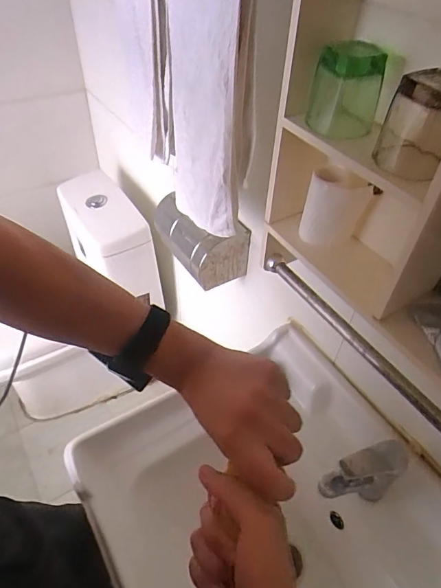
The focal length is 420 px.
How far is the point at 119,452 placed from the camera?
0.679 metres

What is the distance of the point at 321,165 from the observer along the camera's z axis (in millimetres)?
513

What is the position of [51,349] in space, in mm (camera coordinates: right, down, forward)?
(-474, 155, 1171)

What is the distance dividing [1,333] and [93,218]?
419 millimetres

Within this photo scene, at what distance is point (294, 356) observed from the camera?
0.794 meters

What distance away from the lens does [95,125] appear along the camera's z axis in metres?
1.448

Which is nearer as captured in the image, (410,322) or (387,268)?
(410,322)

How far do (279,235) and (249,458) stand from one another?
341 millimetres

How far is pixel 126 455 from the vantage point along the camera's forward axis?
679mm

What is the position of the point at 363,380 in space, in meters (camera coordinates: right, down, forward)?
(0.243, 0.146, 0.708)

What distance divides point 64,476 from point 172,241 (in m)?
0.892

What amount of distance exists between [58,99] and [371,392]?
50.61 inches

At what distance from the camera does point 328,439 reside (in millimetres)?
733

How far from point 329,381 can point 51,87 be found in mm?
1243

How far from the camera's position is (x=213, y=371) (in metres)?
0.374

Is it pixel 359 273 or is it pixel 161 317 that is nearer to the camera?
pixel 161 317

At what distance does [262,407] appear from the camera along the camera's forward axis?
339mm

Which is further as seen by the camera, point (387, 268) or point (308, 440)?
point (308, 440)

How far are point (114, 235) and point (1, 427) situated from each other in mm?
972

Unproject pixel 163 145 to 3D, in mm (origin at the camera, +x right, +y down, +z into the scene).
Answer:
(-104, -272, 768)

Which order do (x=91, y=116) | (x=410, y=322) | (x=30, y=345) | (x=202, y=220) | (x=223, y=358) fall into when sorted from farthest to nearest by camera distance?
(x=91, y=116), (x=30, y=345), (x=202, y=220), (x=410, y=322), (x=223, y=358)

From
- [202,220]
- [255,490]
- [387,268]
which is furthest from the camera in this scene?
[202,220]

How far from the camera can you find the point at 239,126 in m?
0.592
